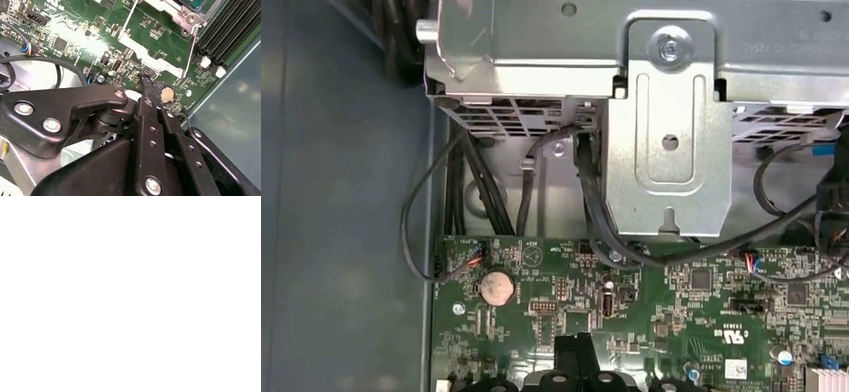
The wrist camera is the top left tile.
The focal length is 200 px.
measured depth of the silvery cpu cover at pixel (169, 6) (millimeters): 176
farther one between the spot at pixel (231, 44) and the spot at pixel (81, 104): spot at pixel (231, 44)
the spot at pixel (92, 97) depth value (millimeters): 99
